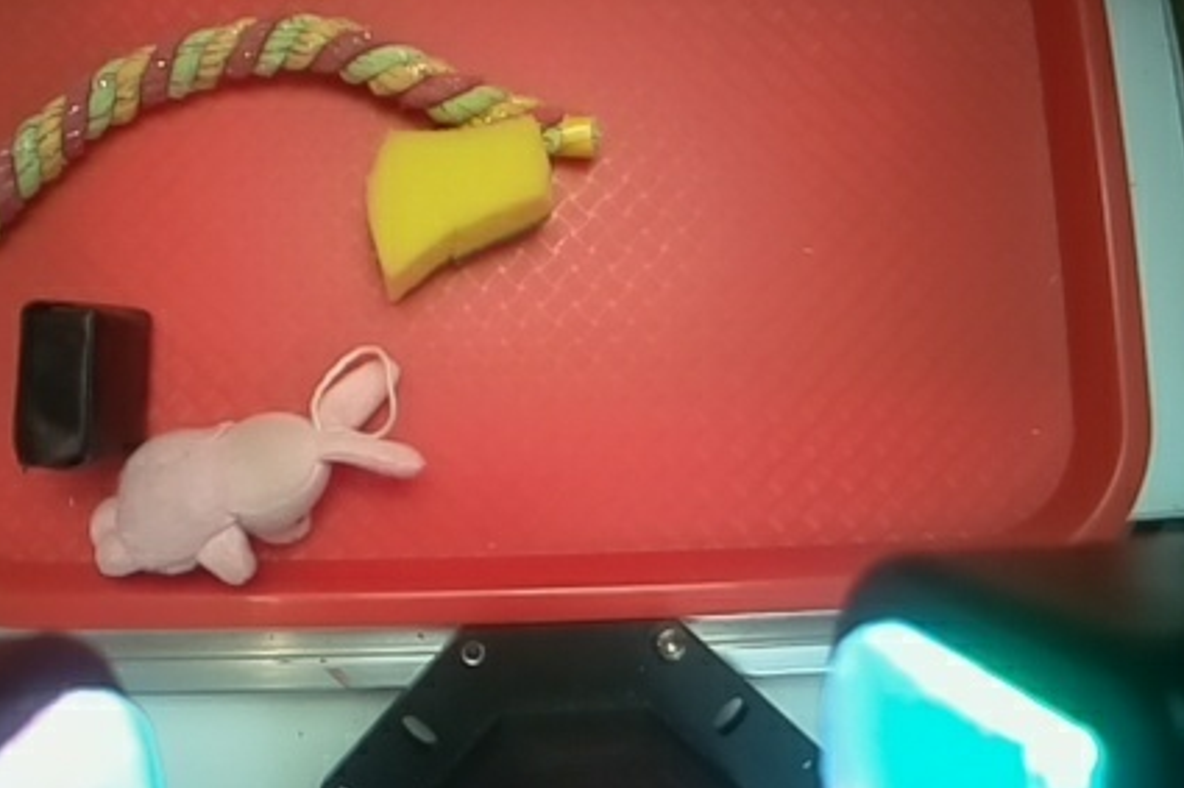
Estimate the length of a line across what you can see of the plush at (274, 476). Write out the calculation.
Real size ≈ 9.7 cm
Endpoints: (96, 554), (395, 424)
Apparent size = √((395 - 96)² + (554 - 424)²) = 326 px
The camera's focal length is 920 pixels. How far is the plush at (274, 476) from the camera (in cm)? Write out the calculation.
Depth = focal length · real size / apparent size = 920 · 9.7 / 326 = 27.4 cm
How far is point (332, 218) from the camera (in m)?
0.30
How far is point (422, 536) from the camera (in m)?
0.29
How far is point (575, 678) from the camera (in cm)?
26.3
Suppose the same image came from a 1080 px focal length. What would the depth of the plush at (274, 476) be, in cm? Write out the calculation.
Depth = focal length · real size / apparent size = 1080 · 9.7 / 326 = 32.1 cm
